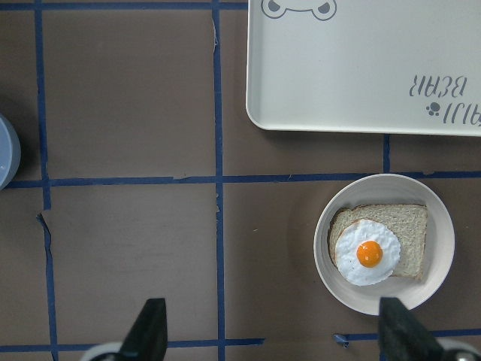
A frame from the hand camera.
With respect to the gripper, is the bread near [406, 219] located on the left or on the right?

Right.

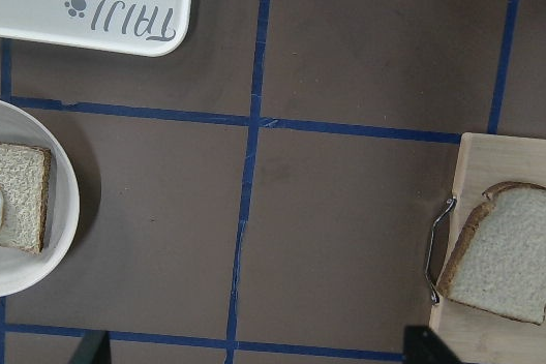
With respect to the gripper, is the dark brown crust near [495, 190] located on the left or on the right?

Right.

